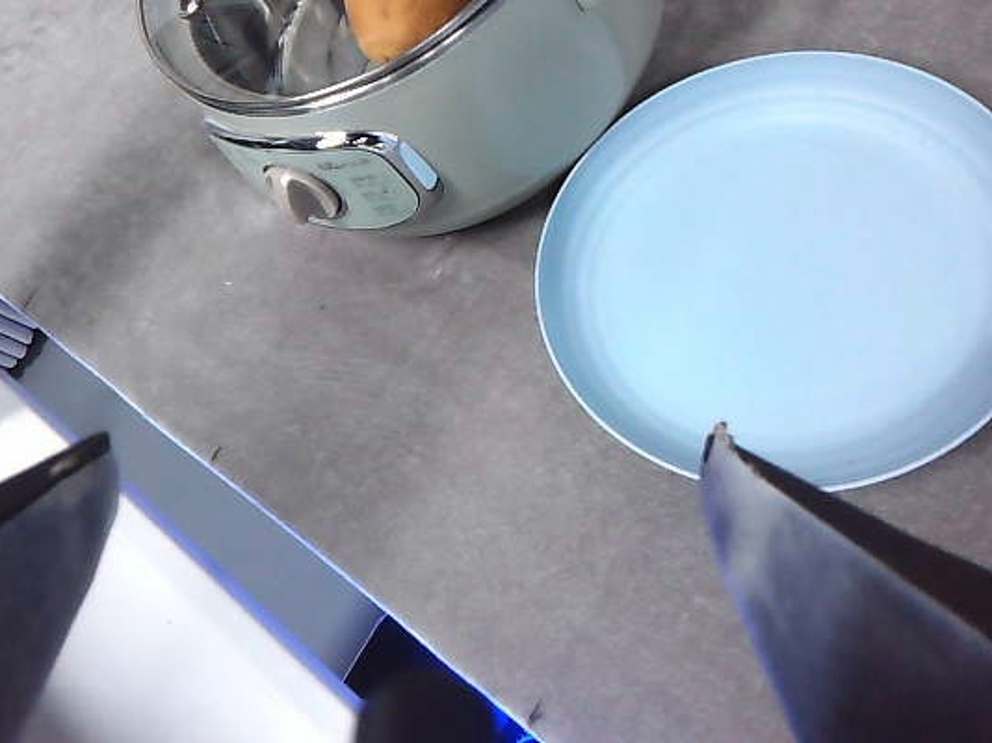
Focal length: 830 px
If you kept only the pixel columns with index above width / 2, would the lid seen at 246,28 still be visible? no
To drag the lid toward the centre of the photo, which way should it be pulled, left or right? right
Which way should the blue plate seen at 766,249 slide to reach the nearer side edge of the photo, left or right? right
